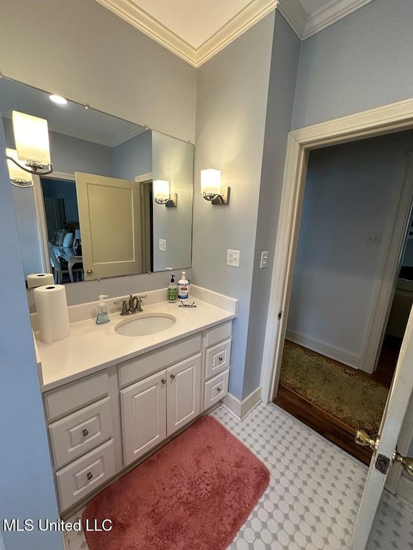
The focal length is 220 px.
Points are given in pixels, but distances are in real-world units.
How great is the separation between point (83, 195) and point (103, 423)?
4.14 ft

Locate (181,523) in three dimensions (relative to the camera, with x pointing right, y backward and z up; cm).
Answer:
(-13, -110, -122)

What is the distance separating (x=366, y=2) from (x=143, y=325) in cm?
222

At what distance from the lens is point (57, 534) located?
2.46 feet

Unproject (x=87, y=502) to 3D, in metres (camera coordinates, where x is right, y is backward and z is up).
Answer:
(-0.62, -1.18, -1.19)

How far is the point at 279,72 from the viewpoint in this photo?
52.5 inches

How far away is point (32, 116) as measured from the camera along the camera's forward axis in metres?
1.11

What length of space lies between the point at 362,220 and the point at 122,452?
8.77 ft

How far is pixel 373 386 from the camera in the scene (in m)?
2.14

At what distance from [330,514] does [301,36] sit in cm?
276

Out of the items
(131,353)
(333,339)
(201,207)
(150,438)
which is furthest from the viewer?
(333,339)

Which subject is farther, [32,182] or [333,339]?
[333,339]

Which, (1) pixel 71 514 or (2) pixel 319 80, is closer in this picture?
(1) pixel 71 514

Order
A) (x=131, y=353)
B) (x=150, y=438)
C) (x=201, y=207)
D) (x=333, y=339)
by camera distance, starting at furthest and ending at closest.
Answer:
(x=333, y=339) > (x=201, y=207) > (x=150, y=438) > (x=131, y=353)

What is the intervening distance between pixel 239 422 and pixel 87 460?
106 cm

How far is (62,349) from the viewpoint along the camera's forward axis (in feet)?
3.64

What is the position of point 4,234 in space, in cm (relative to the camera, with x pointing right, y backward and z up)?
(-45, -50, 9)

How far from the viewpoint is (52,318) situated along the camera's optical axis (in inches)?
45.3

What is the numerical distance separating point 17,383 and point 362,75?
200cm

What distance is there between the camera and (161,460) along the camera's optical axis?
1393 mm

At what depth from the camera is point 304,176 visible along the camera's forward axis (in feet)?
5.21

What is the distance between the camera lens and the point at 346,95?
4.19ft

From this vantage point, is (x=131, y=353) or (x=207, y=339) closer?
(x=131, y=353)
